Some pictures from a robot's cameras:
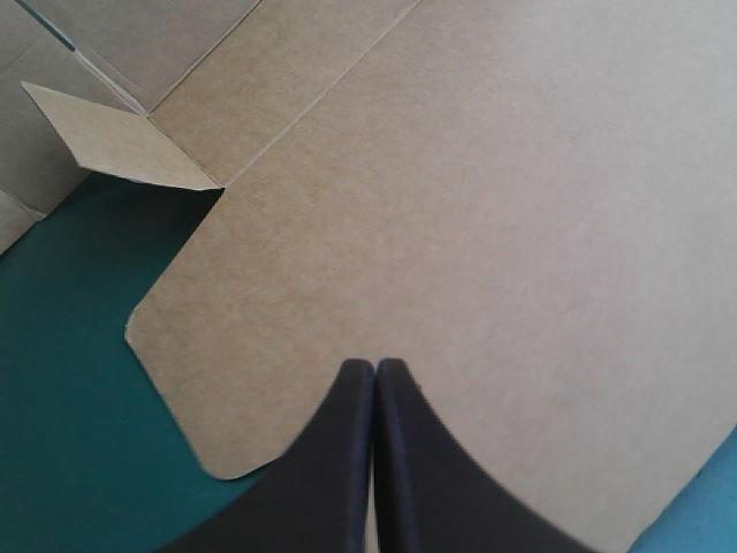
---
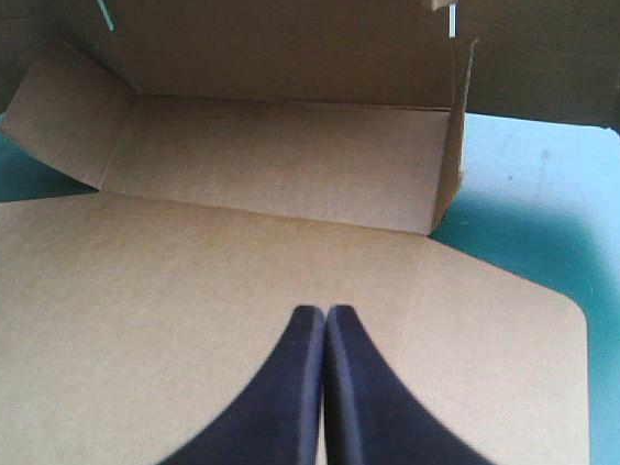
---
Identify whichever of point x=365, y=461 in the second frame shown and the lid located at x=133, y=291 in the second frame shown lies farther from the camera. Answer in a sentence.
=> Of the two, point x=365, y=461 in the second frame shown and the lid located at x=133, y=291 in the second frame shown, the farther is the lid located at x=133, y=291 in the second frame shown.
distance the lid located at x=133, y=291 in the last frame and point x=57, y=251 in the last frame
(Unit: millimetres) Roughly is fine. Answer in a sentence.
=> The segment joining the lid located at x=133, y=291 in the last frame and point x=57, y=251 in the last frame has a length of 77 millimeters.
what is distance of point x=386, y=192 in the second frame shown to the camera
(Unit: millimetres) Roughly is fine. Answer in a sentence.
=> Point x=386, y=192 in the second frame shown lies at roughly 378 millimeters from the camera.
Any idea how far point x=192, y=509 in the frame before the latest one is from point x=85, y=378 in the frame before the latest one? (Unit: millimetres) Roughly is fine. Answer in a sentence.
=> Taking depth into account, point x=192, y=509 in the frame before the latest one and point x=85, y=378 in the frame before the latest one are 97 millimeters apart.
